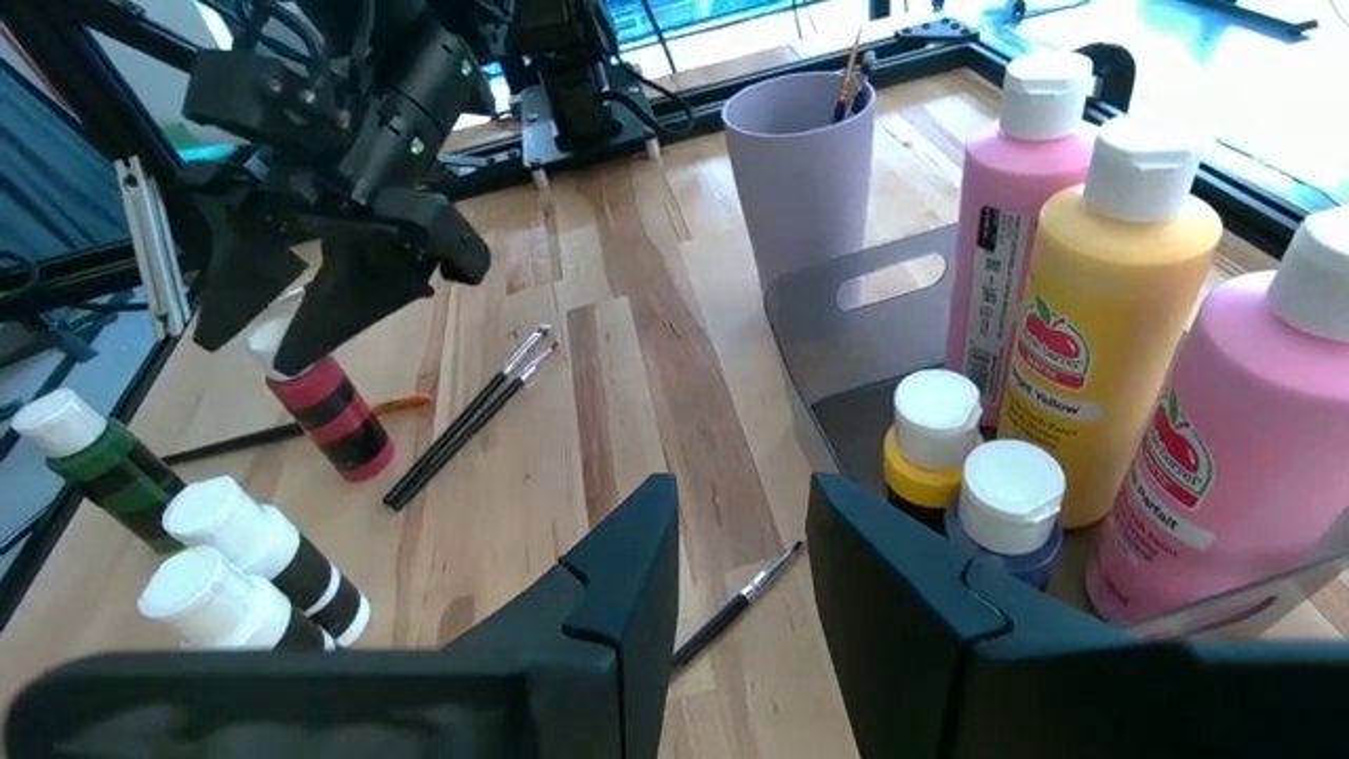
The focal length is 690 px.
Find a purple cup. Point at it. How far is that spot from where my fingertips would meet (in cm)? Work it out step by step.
Where the fingertips would meet: at (754, 495), depth ≈ 10.9 cm
Purple cup: at (797, 154), depth ≈ 33.8 cm
Forward = object depth − fingertip depth = 33.8 − 10.9 = 22.9 cm
Right of the fingertips ≈ 4.4 cm
Down from the fingertips ≈ -12.9 cm
Distance = √(forward² + right² + down²) = √(22.9² + 4.4² + (-12.9)²) = 26.6 cm
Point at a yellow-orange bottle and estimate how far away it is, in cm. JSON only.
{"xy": [1126, 239], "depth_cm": 19.9}
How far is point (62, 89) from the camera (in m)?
0.513
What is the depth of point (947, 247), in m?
0.328
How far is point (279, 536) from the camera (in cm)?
27.1
